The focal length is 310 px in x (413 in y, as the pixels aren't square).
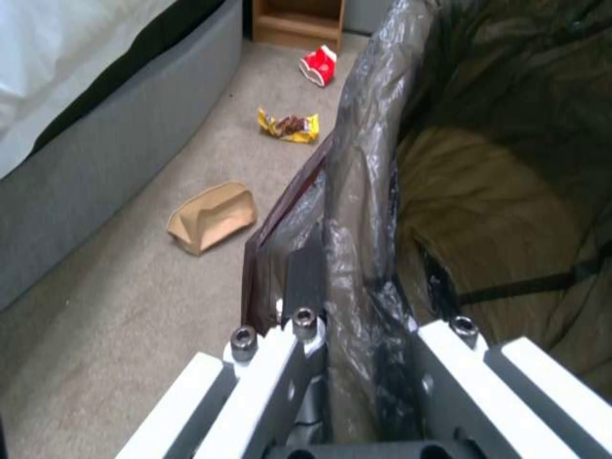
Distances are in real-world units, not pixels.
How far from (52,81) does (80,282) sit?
0.261 meters

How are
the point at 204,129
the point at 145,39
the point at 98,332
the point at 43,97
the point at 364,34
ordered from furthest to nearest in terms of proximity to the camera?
the point at 364,34 → the point at 204,129 → the point at 145,39 → the point at 98,332 → the point at 43,97

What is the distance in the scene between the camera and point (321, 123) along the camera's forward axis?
102.2cm

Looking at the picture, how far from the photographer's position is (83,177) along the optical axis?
532mm

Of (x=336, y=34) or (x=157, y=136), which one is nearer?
(x=157, y=136)

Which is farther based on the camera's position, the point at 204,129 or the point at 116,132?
the point at 204,129

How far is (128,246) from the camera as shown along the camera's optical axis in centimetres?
59.3

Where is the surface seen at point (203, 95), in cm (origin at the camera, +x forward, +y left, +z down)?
(87.1, 28.7, -28.7)

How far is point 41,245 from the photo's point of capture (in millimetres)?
496

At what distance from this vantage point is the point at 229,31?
3.232 ft

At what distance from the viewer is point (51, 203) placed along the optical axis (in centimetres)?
48.8

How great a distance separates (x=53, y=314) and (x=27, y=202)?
0.136 meters

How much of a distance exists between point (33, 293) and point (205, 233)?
0.933 ft

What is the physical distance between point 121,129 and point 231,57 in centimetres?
53.6

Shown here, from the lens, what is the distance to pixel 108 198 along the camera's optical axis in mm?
603

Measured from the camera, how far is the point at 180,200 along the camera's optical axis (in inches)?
28.02

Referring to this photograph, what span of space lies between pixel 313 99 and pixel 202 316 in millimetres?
779

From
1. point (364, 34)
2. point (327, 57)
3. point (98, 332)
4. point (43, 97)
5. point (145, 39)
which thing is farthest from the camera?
point (364, 34)

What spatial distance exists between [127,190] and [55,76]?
28.9 cm

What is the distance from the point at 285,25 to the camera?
139.7cm

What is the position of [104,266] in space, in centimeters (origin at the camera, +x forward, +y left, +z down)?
(55.5, 35.9, 4.7)

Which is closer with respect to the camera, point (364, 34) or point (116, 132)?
point (116, 132)

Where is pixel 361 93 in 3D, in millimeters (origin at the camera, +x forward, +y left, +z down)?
(134, -24, -45)
